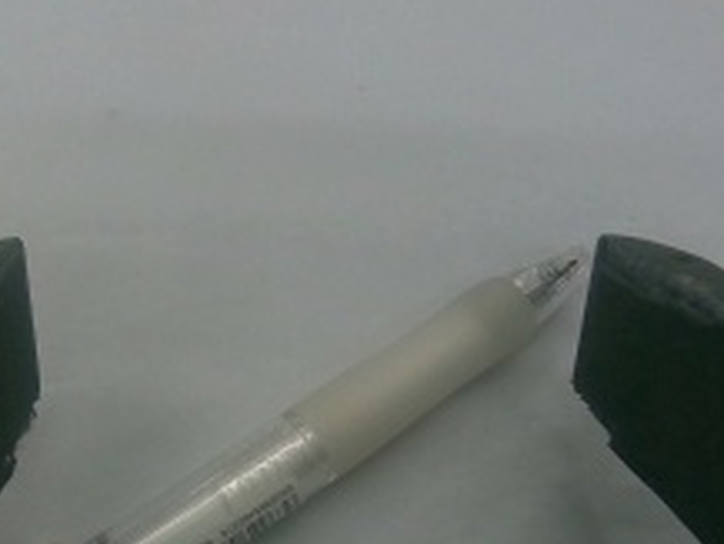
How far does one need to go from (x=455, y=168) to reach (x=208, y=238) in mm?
47

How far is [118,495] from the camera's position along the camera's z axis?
0.326 feet

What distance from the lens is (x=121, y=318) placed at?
0.375 ft

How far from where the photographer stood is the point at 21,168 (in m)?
0.13

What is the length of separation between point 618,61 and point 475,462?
90mm

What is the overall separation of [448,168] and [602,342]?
2.10 inches

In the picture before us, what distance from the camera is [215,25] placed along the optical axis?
0.501 ft

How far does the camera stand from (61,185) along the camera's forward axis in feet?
0.42

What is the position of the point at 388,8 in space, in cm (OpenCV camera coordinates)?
(0.5, -5.6, 15.9)

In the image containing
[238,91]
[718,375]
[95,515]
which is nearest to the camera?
[718,375]

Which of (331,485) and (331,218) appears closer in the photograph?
(331,485)

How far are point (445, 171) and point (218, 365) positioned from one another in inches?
2.17

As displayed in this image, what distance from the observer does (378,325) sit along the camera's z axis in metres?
0.12

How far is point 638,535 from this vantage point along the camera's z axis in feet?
0.34

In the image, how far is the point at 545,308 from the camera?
11.7 cm

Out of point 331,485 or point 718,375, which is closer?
point 718,375

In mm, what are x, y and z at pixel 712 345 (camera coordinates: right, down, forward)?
(34, 7, 76)
